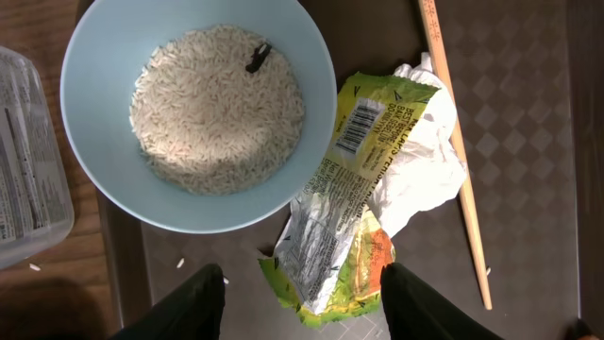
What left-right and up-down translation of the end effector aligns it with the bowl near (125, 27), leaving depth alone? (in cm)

8.5 left, 6.9 up

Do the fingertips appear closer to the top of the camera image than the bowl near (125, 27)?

no

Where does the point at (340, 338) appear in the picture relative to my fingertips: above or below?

below

